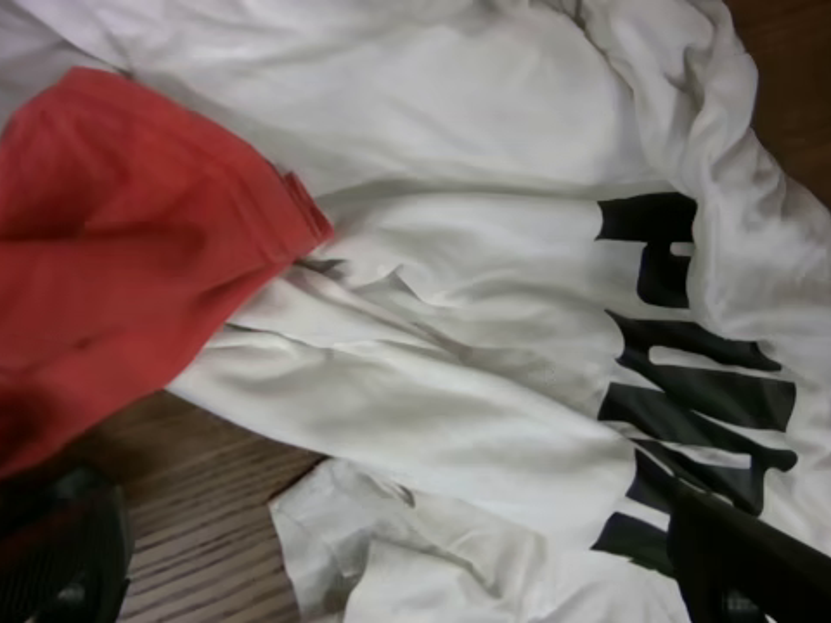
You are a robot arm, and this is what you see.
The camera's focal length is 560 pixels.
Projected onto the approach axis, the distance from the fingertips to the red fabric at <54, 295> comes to 3.6 in.
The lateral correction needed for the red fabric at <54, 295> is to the left.
